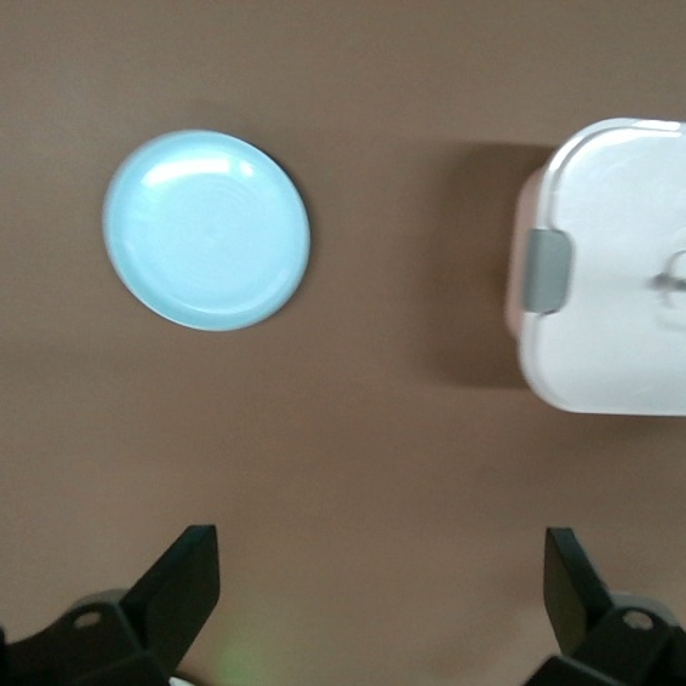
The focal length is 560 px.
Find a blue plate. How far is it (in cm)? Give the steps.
Location: (206, 227)
Opposite edges: (111, 183), (300, 277)
Span in the image = sqrt((300 - 111)^2 + (277 - 183)^2) = 211 px
Physical span ≈ 19.0 cm
Depth = focal length * physical span / span in the image = 560 * 19.0 / 211 = 50.4 cm
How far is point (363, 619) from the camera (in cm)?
68.0
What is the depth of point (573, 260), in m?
0.435
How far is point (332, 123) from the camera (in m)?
0.531
